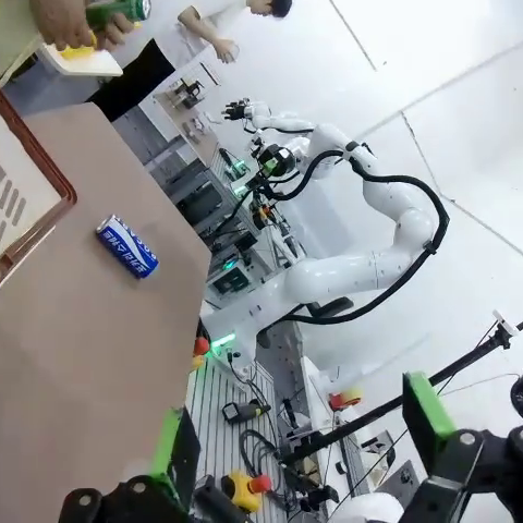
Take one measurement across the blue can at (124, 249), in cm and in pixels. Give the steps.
Actual size ≈ 6.1 cm
Edge pixels: (117, 257), (138, 236)
Size in the image = √((138 − 117)² + (257 − 236)²) = 30 px
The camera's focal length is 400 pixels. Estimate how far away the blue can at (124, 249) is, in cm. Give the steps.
Distance = focal length × actual size ÷ size in the image = 400 × 6.1 ÷ 30 = 81.3 cm
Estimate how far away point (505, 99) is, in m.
2.913
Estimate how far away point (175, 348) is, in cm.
85.0
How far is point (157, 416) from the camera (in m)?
0.641
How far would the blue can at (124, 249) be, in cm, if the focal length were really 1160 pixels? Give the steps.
Distance = focal length × actual size ÷ size in the image = 1160 × 6.1 ÷ 30 = 235.9 cm
